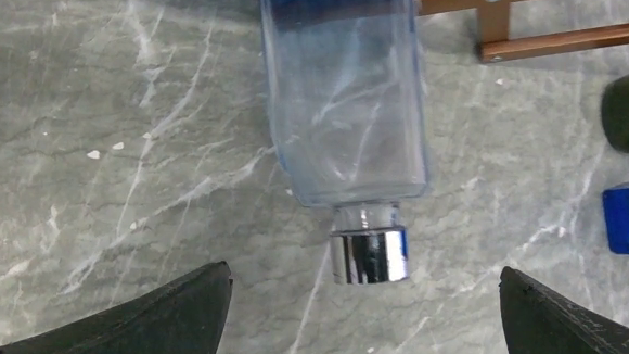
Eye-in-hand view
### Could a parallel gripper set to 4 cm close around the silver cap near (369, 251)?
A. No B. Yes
B

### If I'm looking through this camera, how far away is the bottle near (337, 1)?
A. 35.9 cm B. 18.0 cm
B

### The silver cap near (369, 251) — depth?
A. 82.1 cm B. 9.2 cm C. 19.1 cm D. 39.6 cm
C

